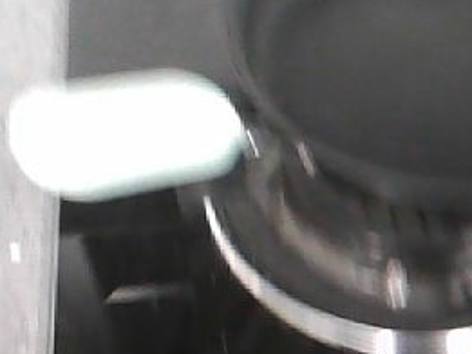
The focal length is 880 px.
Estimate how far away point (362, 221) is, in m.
0.327
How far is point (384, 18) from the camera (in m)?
0.334
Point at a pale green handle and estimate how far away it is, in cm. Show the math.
Pixel: (120, 136)
Edge pixels: (12, 153), (237, 116)
Apparent span = sqrt((237 - 12)**2 + (153 - 116)**2) = 228 px
Real span ~ 6.6 cm
Distance from the camera = focal length * real span / apparent span = 880 * 6.6 / 228 = 25.5 cm
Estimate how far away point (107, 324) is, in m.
0.338
